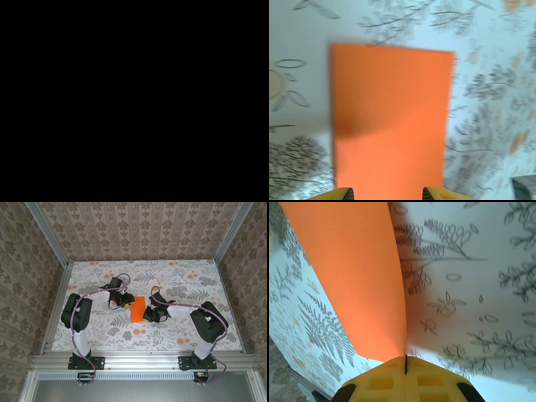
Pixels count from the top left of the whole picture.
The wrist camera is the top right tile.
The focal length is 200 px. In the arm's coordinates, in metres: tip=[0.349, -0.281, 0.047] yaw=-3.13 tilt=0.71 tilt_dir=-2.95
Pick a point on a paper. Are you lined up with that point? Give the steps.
Paper: pixel (390, 128)
Where the gripper would land if lowered vertically: (354, 169)
Error right in the picture ≈ 0.027 m
Error up in the picture ≈ 0.020 m
Picture right, in the arm's axes = (cos(yaw), sin(yaw)) = (cos(-3.13), sin(-3.13)) = (-1.000, -0.012)
Picture up, in the arm's axes = (-sin(yaw), cos(yaw)) = (0.012, -1.000)
Move = error right × picture right + error up × picture up = 0.027 × (-1.000, -0.012) + 0.020 × (0.012, -1.000) = (-0.027, -0.020) m
Target = tip + move = (0.349, -0.281) + (-0.027, -0.020) = (0.322, -0.301) m
Length of the move = √((-0.027)² + (-0.020)²) = 0.034 m
Lined up (within 0.02 m)? 0.034 ≥ 0.02, so no
